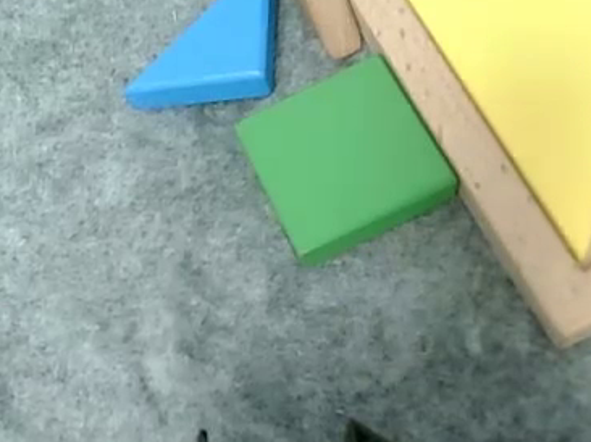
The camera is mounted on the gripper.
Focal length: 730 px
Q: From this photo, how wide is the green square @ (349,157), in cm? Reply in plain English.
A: The width across the green square @ (349,157) works out to 3.4cm.
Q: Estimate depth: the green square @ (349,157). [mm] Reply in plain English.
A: From the lens, the green square @ (349,157) is about 149mm away.
